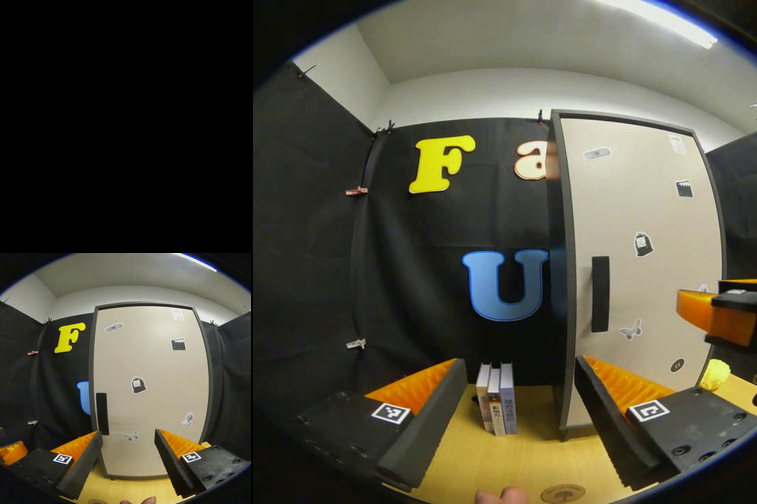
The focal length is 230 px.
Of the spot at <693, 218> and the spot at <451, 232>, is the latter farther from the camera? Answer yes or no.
Yes.
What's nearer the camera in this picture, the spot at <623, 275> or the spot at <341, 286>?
The spot at <623, 275>.
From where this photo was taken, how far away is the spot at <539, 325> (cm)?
79.4 centimetres.
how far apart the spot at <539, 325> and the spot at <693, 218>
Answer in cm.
65.9 centimetres.
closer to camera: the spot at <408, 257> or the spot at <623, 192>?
The spot at <623, 192>.
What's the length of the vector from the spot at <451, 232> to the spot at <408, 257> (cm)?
20.8 centimetres.
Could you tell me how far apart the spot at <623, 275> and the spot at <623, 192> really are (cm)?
17.8 centimetres.
